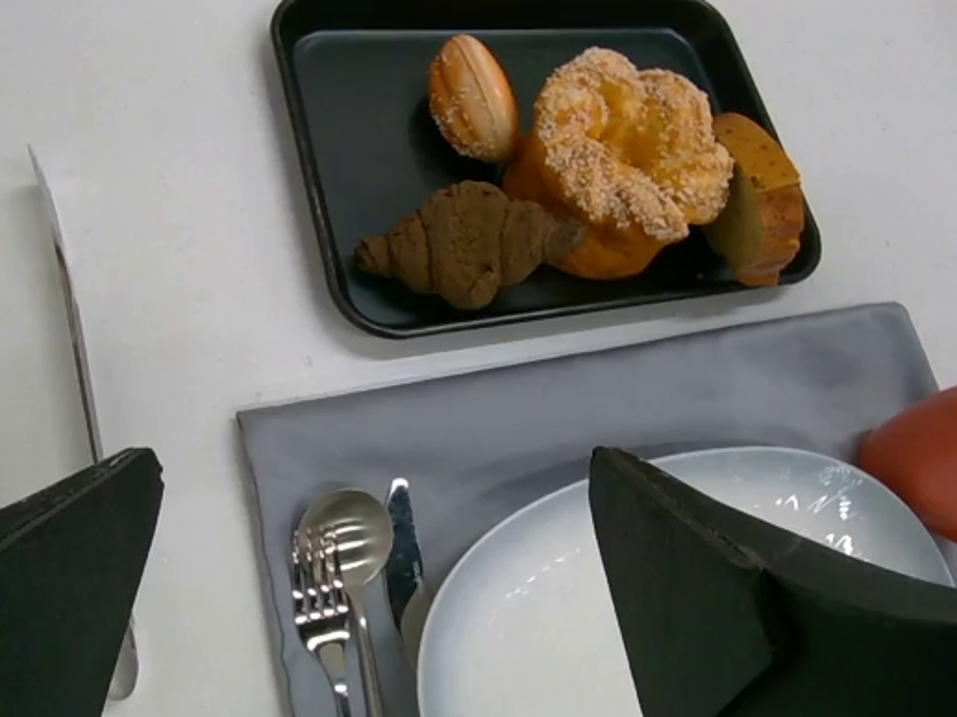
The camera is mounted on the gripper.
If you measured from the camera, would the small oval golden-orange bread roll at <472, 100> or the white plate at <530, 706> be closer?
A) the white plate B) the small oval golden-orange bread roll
A
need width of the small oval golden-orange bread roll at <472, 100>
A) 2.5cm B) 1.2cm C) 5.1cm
C
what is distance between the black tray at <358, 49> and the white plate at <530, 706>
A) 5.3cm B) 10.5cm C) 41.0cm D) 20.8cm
C
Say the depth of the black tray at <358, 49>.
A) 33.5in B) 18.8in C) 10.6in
B
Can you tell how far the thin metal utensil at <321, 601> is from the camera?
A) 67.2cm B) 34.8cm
B
